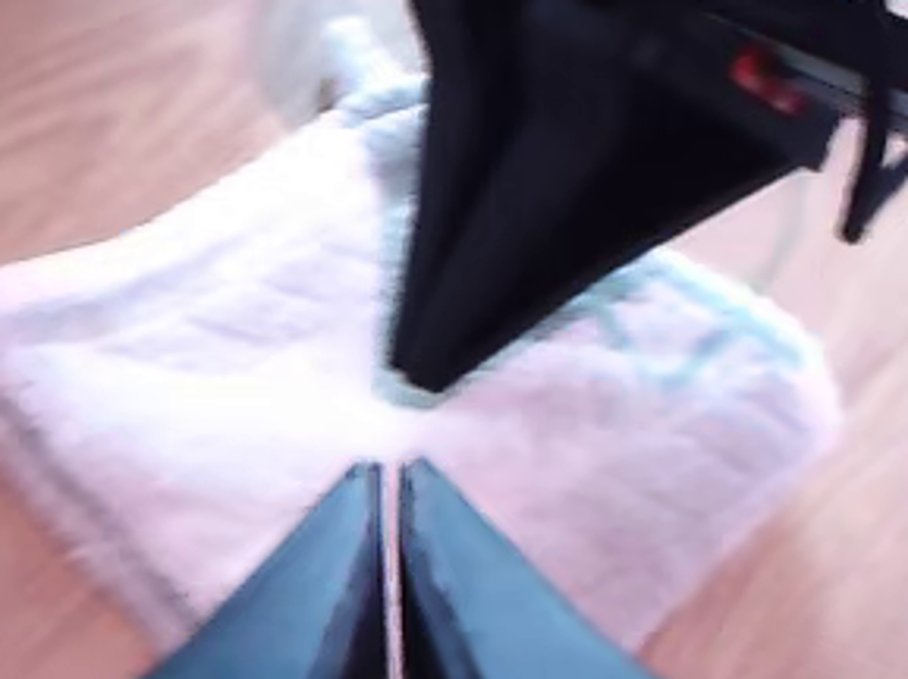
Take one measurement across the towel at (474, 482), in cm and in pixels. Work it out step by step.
True size ≈ 14.0 cm
Endpoints: (187, 201), (638, 643)
Size in pixels = √((638 - 187)² + (643 - 201)²) = 631 px
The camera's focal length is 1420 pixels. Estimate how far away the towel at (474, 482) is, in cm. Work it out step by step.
Distance from the camera = focal length × true size / size in pixels = 1420 × 14.0 / 631 = 31.5 cm
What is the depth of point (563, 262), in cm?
26.7
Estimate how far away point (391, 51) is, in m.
0.400
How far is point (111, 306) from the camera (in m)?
0.312
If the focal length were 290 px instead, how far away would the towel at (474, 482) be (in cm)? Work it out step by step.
Distance from the camera = focal length × true size / size in pixels = 290 × 14.0 / 631 = 6.4 cm
